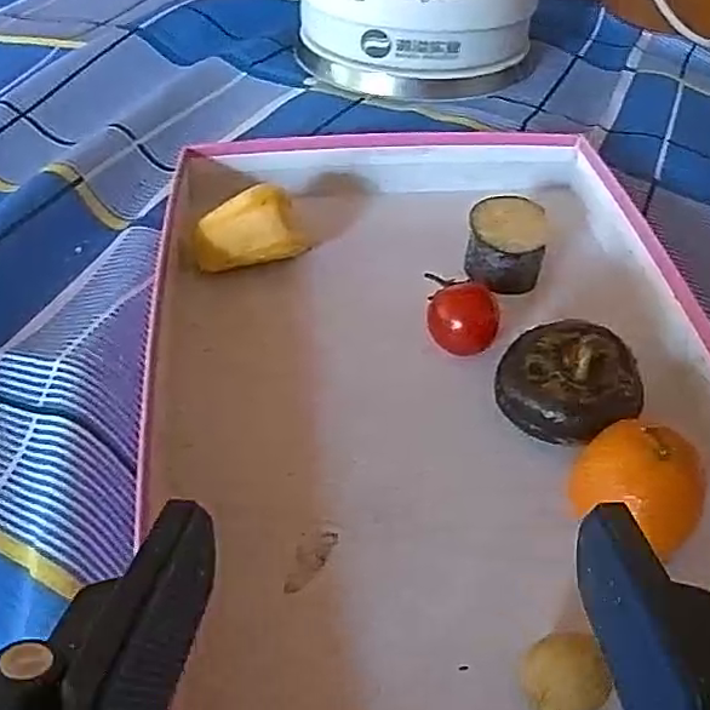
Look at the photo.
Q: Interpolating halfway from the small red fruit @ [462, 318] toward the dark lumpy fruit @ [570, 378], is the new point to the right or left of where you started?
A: right
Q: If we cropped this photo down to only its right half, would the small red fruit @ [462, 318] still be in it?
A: yes
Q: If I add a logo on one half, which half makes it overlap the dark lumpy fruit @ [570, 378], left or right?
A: right
